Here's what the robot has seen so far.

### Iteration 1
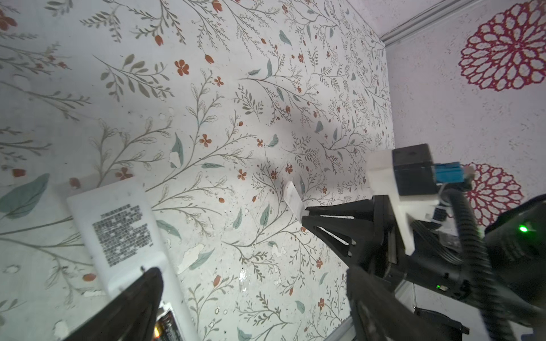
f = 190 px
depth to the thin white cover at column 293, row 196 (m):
0.251
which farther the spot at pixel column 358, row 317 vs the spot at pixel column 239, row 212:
spot at pixel column 239, row 212

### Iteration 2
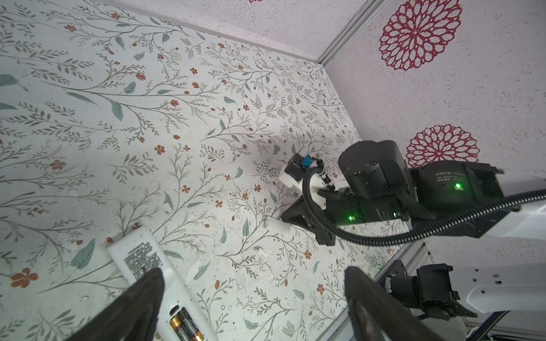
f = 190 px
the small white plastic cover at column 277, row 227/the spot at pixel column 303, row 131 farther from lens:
spot at pixel column 303, row 131
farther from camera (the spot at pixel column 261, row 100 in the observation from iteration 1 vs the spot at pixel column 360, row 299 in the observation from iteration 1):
spot at pixel column 261, row 100 in the observation from iteration 1
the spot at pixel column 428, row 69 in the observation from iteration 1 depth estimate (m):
0.627
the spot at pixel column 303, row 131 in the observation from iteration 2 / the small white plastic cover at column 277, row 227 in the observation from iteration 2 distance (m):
0.296
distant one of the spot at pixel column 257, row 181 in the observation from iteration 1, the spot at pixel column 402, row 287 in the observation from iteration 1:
spot at pixel column 402, row 287 in the observation from iteration 1
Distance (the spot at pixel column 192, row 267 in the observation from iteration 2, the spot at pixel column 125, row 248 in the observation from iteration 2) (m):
0.095
